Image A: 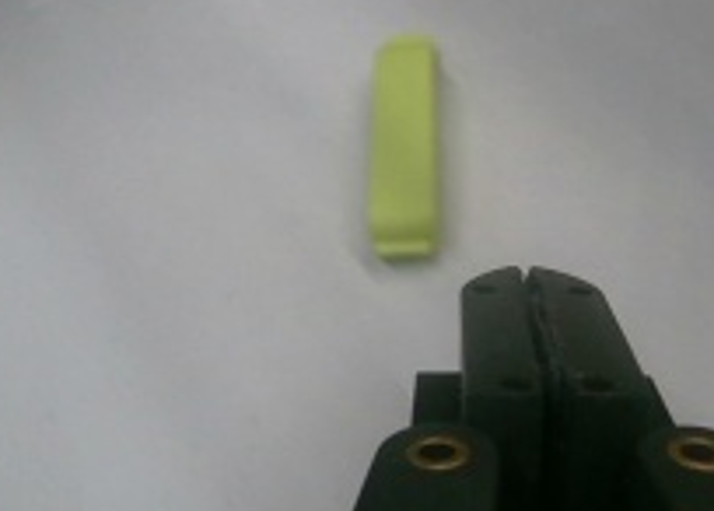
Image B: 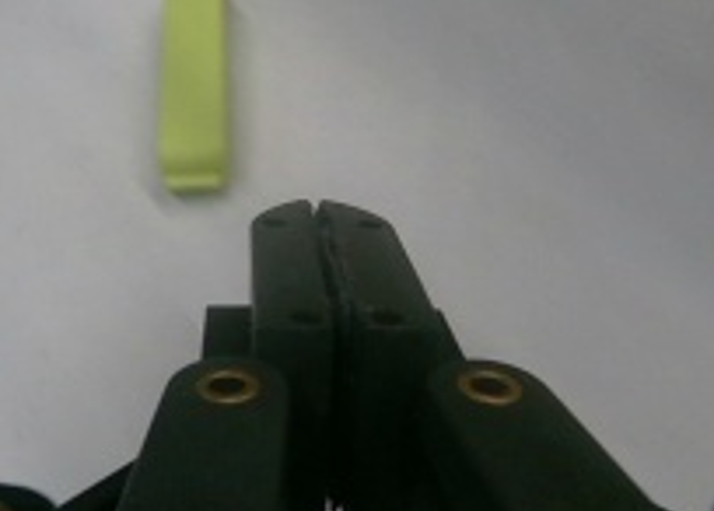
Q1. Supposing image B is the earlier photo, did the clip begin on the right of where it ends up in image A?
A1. no

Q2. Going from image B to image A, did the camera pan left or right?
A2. left

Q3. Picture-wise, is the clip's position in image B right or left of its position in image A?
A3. left

